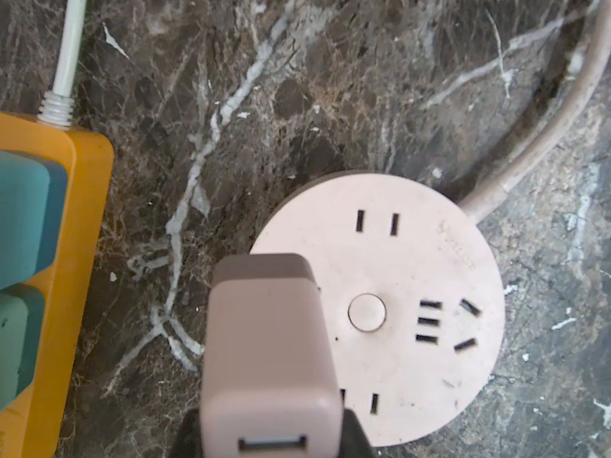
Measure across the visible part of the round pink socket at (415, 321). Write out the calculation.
Real size ~ 9.7 cm
Edge pixels: (328, 176), (466, 406)
Size in pixels = sqrt((466 - 328)**2 + (406 - 176)**2) = 268 px
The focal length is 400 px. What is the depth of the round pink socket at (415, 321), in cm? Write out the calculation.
Depth = focal length * real size / size in pixels = 400 * 9.7 / 268 = 14.5 cm
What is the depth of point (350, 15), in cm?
17.2
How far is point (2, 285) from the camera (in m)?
0.134
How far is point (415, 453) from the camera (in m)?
0.187
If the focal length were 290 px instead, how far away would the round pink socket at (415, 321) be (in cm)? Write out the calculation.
Depth = focal length * real size / size in pixels = 290 * 9.7 / 268 = 10.5 cm
